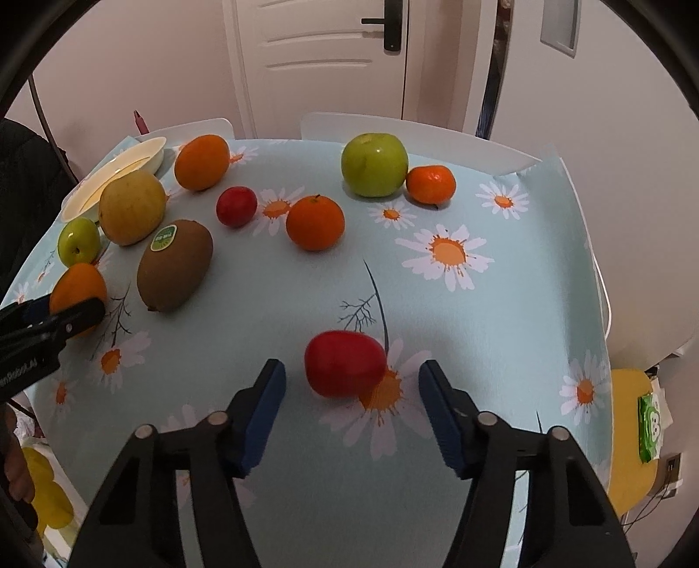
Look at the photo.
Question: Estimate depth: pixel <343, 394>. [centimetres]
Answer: 10.6

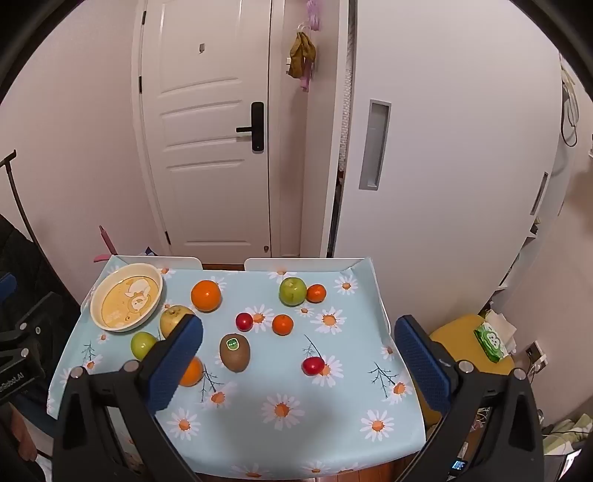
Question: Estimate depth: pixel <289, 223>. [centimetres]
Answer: 143.2

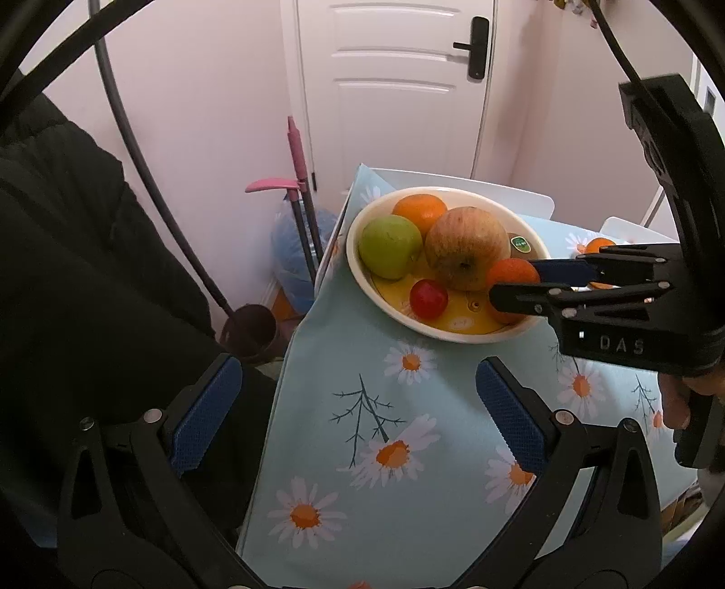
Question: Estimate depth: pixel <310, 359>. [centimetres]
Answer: 19.8

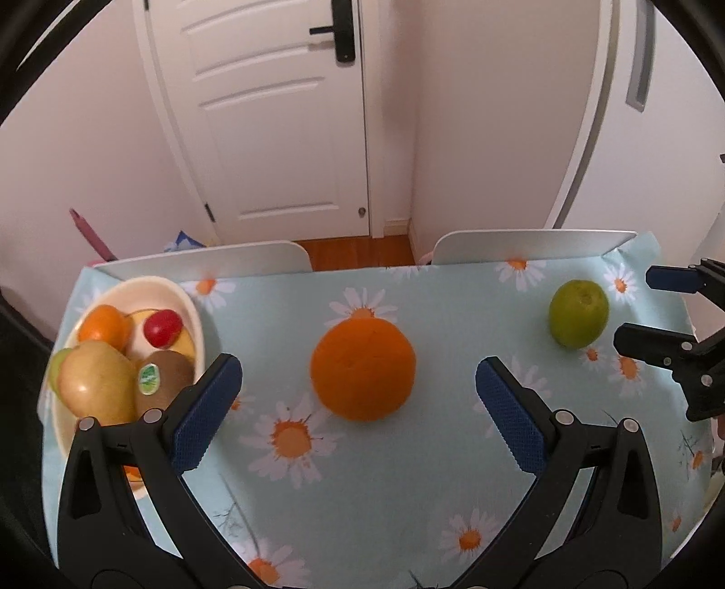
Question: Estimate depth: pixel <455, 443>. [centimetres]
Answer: 14.4

